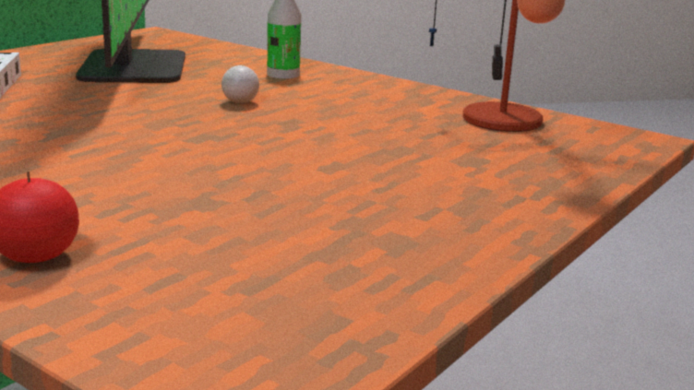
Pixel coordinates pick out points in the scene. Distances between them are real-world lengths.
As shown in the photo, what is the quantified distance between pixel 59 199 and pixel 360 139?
0.490 metres

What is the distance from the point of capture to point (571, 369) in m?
1.968

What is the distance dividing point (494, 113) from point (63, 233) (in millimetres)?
701

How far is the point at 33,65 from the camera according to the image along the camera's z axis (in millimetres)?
1444

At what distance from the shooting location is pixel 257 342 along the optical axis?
2.119ft

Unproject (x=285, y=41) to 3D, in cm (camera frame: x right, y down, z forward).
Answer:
(-10.4, -26.1, 141.0)

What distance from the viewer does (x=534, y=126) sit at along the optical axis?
3.963 ft

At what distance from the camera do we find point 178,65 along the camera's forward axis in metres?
1.449

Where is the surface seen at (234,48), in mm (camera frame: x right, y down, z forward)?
(-222, -290, 1644)

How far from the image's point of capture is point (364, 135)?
114.9 centimetres

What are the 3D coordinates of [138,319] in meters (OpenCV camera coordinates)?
(-0.167, 0.100, 0.670)

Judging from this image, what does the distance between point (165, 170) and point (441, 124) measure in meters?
0.429

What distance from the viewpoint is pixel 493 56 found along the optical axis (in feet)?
4.286

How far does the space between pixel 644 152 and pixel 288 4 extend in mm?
626

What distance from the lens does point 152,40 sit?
168.4 cm

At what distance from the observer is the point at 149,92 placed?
131.0cm
